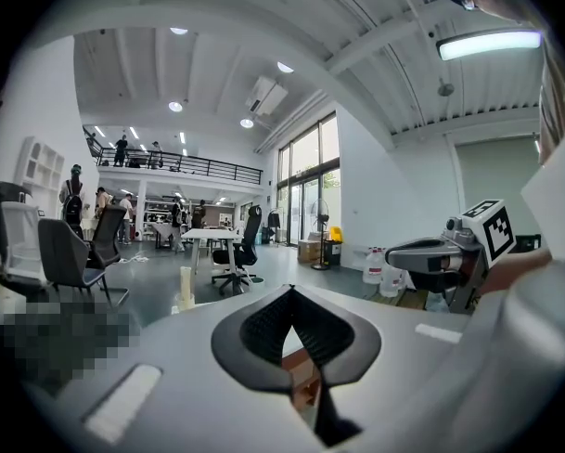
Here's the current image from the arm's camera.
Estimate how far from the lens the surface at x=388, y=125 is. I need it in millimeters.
roughly 1711 millimeters
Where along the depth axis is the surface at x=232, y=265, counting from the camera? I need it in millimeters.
roughly 1372 millimeters
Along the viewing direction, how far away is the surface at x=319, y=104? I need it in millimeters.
roughly 3371 millimeters
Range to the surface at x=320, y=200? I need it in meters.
roughly 3.933 meters
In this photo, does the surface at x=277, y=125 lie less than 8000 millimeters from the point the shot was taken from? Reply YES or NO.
YES
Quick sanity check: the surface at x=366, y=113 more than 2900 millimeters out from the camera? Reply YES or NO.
NO
